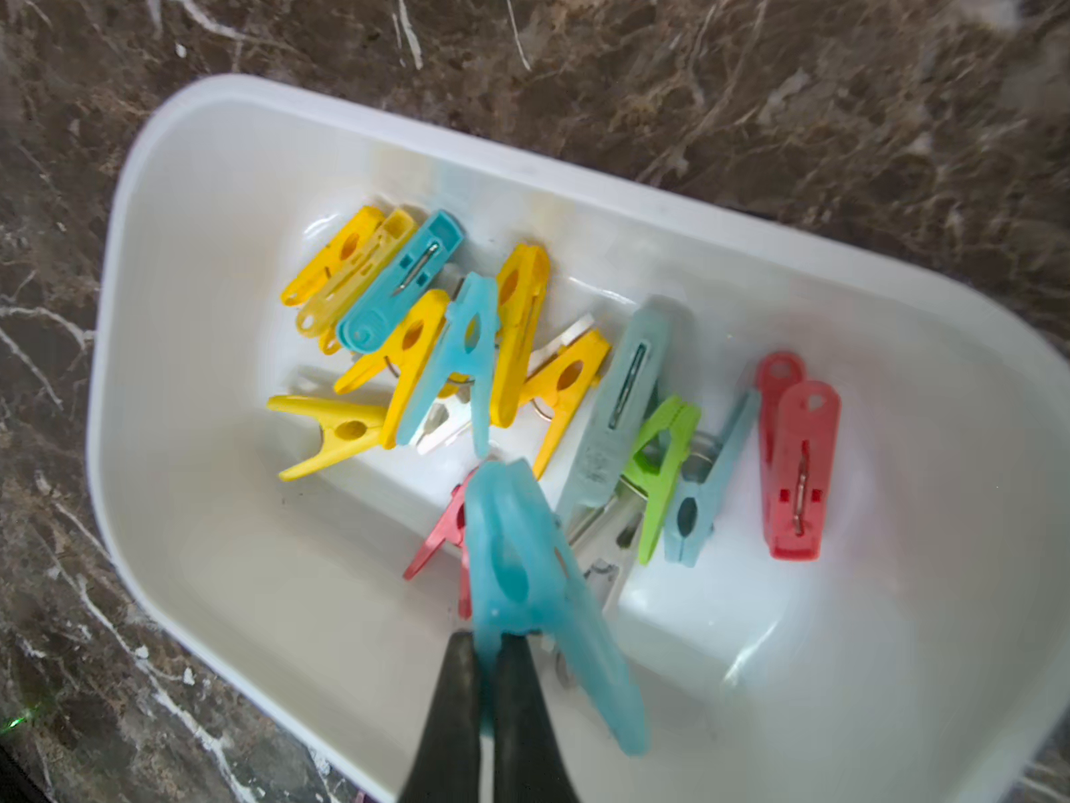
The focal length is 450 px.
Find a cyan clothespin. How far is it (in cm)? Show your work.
Location: (697, 503)
Opposite edges: (672, 562), (733, 410)
Size in pixels = √((733 - 672)² + (562 - 410)²) = 164 px
Physical size ≈ 4.9 cm
Depth = focal length × physical size / size in pixels = 450 × 4.9 / 164 = 13.4 cm
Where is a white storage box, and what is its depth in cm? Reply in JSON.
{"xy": [875, 673], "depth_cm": 10.8}
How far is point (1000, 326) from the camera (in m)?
0.071
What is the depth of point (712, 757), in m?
0.146
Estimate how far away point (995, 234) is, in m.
0.119
